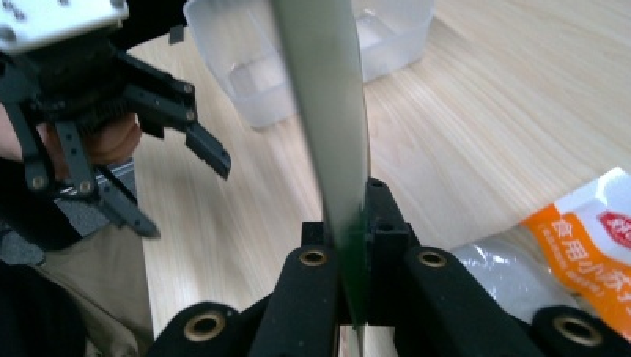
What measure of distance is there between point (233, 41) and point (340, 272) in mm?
397

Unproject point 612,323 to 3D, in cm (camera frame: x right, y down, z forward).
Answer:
(15.8, 7.7, 18.0)

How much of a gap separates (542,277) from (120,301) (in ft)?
1.313

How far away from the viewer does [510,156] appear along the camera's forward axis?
29.2 cm

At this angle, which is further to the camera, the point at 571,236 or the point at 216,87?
the point at 216,87

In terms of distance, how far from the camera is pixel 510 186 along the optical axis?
0.907 feet

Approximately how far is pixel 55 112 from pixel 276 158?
0.180m

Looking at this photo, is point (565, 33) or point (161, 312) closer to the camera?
point (161, 312)

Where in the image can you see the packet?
(331, 129)

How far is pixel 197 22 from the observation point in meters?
0.361

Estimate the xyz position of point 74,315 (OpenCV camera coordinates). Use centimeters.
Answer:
(-24.1, 13.7, 34.2)

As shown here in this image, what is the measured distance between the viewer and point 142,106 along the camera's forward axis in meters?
0.230

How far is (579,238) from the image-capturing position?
8.65 inches

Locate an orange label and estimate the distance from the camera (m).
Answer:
[575,257], 0.214 m

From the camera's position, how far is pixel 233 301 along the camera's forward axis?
26.3cm

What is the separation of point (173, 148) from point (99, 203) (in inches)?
7.34

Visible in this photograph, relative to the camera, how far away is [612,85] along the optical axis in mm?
318

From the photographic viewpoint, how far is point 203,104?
0.405m
